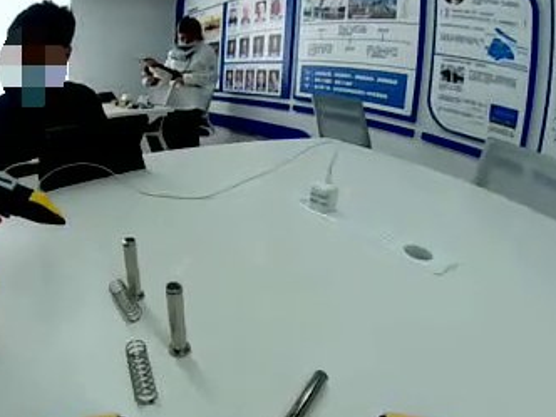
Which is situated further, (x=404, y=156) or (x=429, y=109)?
(x=404, y=156)

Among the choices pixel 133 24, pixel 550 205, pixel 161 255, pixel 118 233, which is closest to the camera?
pixel 161 255

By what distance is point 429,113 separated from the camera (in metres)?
2.09

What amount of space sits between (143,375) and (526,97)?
2155mm

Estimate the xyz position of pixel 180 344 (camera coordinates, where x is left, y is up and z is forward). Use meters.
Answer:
(0.070, -0.096, 0.232)

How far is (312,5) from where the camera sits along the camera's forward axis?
2614 mm

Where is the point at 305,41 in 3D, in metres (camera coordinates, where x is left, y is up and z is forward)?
(-0.251, 1.435, 2.766)

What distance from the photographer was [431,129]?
2109 millimetres

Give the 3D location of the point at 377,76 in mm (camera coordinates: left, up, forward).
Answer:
(-714, 957, 2335)

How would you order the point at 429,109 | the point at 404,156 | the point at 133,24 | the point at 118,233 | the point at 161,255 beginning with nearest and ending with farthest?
the point at 161,255 < the point at 118,233 < the point at 429,109 < the point at 404,156 < the point at 133,24

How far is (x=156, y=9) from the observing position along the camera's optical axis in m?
4.16

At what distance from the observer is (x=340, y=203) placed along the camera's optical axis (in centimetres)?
58.9

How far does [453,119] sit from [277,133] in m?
1.74

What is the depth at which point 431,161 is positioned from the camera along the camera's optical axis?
215.7cm

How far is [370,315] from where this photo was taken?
30.2 cm

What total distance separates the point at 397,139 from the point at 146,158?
6.355 ft

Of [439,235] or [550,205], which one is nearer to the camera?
[439,235]

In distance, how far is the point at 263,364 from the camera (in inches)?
9.27

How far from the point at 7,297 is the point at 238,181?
45.6cm

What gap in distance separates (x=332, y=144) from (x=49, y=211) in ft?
3.22

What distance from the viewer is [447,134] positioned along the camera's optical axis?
202.0 cm

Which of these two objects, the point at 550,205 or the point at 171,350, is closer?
the point at 171,350

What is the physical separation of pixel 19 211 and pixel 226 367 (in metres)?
0.25
